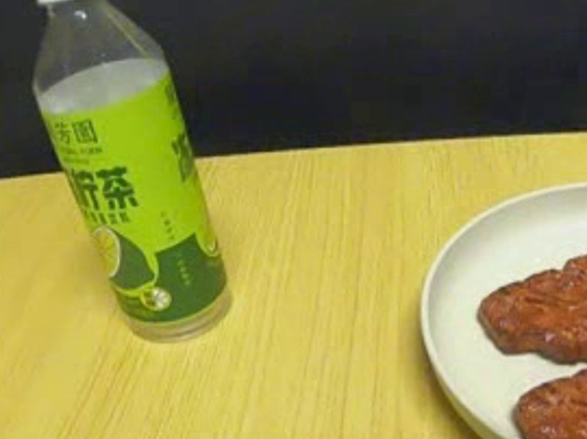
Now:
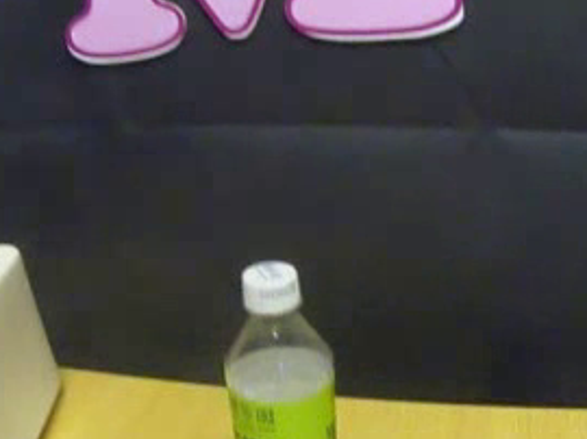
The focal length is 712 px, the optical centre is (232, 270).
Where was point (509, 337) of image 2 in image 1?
[411, 87]
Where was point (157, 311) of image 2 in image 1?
[15, 116]
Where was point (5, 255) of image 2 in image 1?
out of view
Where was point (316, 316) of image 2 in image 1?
[187, 89]
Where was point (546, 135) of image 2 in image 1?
out of view
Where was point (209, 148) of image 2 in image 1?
out of view
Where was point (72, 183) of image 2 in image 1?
out of view
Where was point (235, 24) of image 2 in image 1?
out of view
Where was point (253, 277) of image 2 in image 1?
out of view
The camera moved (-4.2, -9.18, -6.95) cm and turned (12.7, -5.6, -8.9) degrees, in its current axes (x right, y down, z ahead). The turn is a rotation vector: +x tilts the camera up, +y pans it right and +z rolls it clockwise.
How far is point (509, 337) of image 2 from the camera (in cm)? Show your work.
In image 1: (411, 87)
Lens distortion: too large to triangulate
Depth by eye ≈ 62.9 cm
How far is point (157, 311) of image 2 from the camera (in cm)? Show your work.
In image 1: (15, 116)
Lens distortion: too large to triangulate
Depth by eye ≈ 71.4 cm
